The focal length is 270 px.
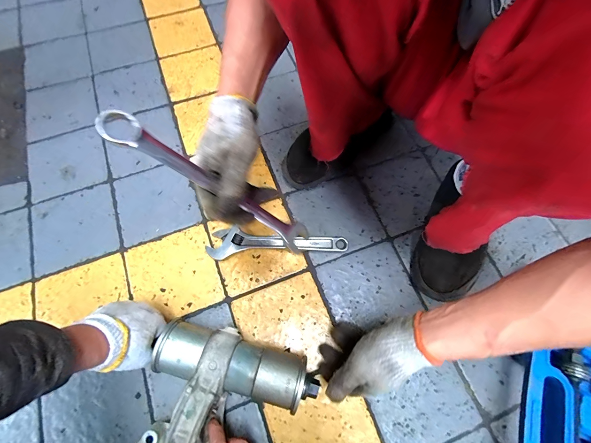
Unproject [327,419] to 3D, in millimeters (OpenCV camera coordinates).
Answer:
(48, 298, 413)

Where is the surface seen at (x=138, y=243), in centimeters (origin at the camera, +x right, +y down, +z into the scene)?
(-28.7, 4.1, 50.2)

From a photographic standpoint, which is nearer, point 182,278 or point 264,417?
point 264,417

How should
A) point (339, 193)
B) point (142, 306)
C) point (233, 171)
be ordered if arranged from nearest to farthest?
1. point (233, 171)
2. point (142, 306)
3. point (339, 193)

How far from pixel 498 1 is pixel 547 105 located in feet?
0.350

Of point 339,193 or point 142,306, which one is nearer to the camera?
point 142,306

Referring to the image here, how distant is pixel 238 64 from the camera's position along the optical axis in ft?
1.081

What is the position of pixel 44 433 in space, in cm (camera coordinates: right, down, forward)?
(-36.1, 30.6, 39.4)

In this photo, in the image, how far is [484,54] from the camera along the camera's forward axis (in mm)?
187

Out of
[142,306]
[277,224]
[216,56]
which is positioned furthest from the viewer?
[216,56]

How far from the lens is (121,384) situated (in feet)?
1.388

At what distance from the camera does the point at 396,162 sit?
57.6cm

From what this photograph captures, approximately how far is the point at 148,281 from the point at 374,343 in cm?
38.4

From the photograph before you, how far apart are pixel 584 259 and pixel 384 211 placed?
294 mm

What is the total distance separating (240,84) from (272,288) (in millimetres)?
320

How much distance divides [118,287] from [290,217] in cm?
32.7

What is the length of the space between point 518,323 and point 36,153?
852mm

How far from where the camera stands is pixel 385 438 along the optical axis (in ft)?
1.336

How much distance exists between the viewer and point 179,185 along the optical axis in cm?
54.7

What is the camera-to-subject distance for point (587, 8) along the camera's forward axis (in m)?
0.114

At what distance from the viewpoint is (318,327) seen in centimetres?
46.0

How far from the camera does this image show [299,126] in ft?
1.973

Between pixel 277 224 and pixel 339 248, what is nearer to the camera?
pixel 277 224
